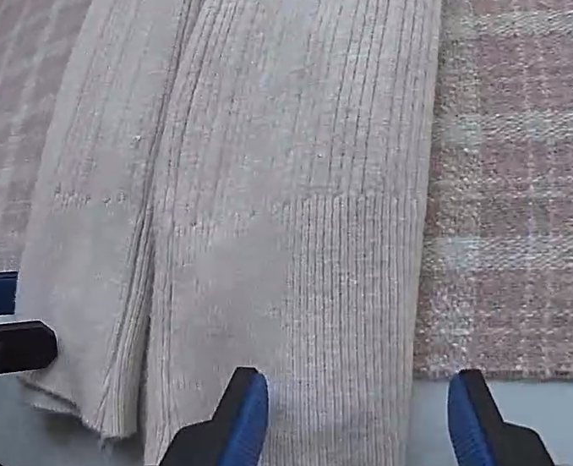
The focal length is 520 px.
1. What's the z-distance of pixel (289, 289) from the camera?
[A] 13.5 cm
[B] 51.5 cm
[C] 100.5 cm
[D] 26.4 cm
A
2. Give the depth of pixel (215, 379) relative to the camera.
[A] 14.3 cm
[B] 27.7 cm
A
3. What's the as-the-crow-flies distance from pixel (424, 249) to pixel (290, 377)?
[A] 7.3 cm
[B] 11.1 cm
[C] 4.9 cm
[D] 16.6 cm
C
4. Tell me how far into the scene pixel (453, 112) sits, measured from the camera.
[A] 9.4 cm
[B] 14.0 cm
B
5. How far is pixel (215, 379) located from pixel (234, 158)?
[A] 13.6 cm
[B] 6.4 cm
B
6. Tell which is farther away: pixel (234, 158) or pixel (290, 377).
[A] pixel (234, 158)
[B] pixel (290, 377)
A
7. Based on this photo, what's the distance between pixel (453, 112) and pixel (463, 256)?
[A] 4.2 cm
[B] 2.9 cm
A
